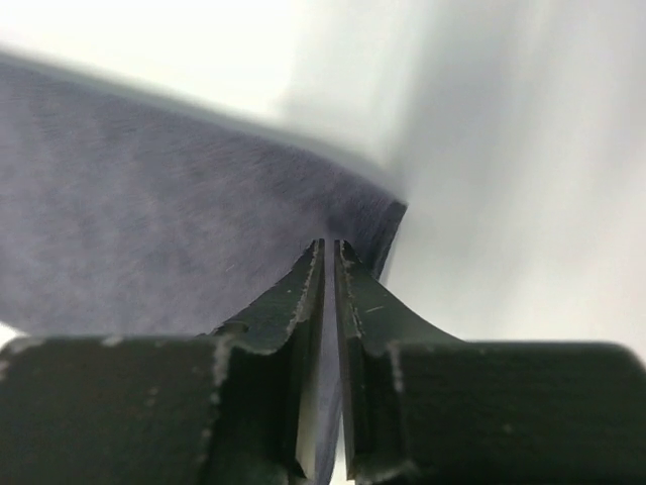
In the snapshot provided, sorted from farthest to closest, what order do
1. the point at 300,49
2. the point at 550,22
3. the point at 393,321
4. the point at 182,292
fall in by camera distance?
the point at 182,292 → the point at 300,49 → the point at 550,22 → the point at 393,321

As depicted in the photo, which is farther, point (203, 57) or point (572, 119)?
point (203, 57)

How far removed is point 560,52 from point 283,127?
111 mm

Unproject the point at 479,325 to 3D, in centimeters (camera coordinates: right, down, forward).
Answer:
(6.6, 3.8, 16.7)

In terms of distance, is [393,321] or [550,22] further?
[550,22]

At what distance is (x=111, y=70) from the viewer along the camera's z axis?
0.203m

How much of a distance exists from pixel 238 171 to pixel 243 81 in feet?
0.134

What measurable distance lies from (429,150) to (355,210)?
3.8cm

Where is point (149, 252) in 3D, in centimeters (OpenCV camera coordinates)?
(-10.0, 0.8, 21.9)

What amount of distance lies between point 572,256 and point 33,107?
0.265 meters

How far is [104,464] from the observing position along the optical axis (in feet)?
0.109

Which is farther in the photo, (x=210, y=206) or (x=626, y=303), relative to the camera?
(x=210, y=206)

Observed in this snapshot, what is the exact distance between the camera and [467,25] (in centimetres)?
14.1

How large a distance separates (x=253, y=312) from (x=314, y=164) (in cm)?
9.7

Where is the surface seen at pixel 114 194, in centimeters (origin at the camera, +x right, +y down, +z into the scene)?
(-11.6, -2.4, 21.1)

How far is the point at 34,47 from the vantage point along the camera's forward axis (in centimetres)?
21.9

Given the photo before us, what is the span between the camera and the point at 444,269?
0.546 feet

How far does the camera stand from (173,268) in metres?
0.216

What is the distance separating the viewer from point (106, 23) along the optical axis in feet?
0.647

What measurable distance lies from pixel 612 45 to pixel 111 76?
223 mm

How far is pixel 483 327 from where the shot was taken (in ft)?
0.547

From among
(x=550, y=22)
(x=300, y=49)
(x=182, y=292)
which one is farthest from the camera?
(x=182, y=292)

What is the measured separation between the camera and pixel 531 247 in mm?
153
